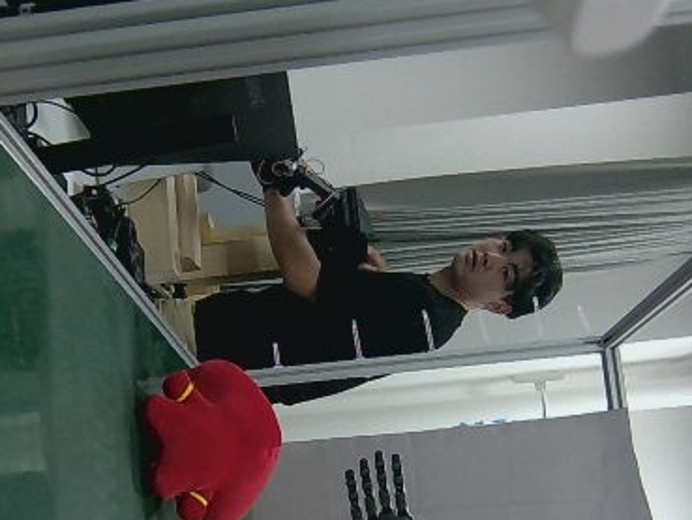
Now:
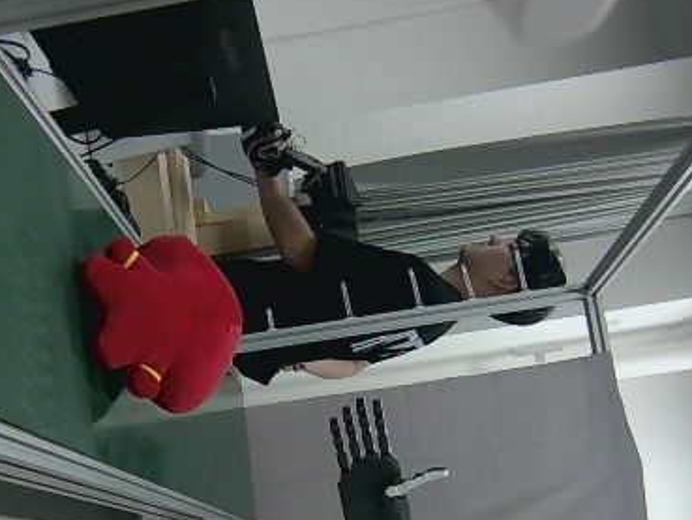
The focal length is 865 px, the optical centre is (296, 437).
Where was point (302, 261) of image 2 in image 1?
[306, 289]
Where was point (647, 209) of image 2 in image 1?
[683, 275]
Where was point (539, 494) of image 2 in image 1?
out of view
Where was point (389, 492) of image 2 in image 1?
out of view
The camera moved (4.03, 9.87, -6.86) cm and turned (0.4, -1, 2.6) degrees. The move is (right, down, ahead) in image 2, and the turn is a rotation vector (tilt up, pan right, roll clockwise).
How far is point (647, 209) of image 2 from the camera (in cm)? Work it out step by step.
Match in image 1: (683, 275)
Lens distortion: small
Without the rotation = (683, 275) rotated by (-0.4, 1, -2.6) degrees = (693, 262)
Shift in y = 262 - 209 = 53 px
Pixels from centre = 262 - 437 = -175 px
Depth = (focal length * move down - pixels from centre * move ahead) / shift = (865 * 9.87 - (-175) * (-6.86)) / 53 = (8537.55 - 1200.5) / 53 = 7337.05 / 53 = 138.4 cm
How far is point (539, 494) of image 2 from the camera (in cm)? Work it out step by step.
Match in image 1: out of view, so can't triangulate
Depth: about 176.0 cm
